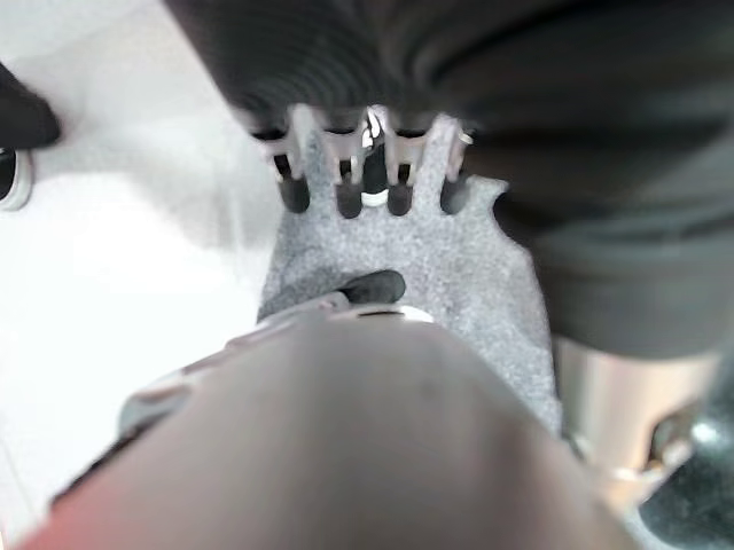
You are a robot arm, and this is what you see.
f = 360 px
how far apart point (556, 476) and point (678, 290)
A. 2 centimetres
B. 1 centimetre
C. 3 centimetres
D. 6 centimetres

D

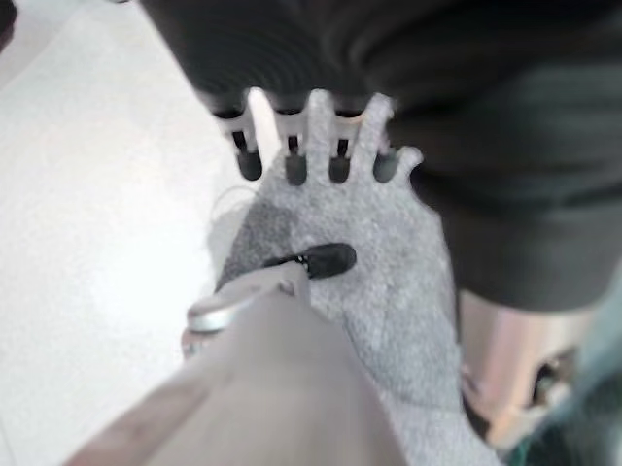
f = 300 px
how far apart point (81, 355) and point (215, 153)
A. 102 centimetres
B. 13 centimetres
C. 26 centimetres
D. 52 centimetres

D

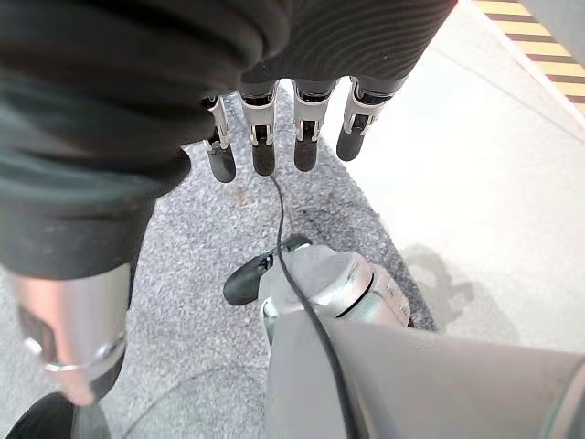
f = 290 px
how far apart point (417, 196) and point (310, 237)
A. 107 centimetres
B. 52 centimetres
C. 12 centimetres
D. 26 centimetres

D

